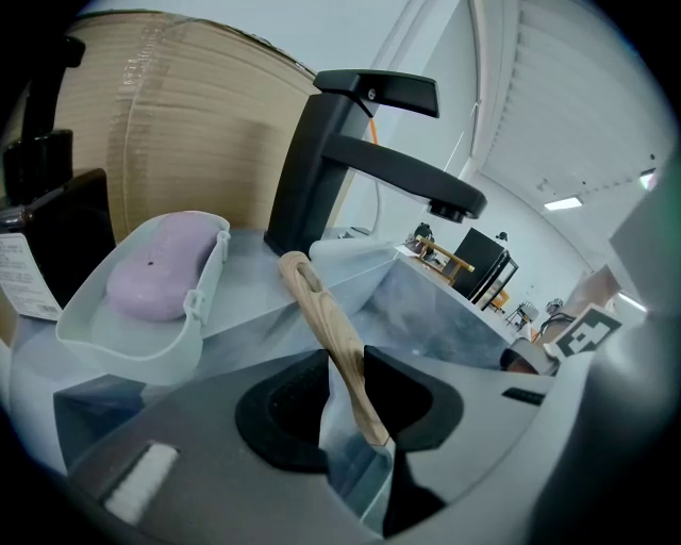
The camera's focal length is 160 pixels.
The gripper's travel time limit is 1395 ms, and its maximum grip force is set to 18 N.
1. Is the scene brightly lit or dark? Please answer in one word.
Bright
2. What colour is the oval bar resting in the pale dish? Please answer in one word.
Purple
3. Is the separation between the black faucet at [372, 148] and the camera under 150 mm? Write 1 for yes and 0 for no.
1
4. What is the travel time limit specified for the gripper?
The travel time limit specified for the gripper is 1395 ms.
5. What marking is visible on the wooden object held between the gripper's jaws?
The wooden object shows a visible wood grain pattern.
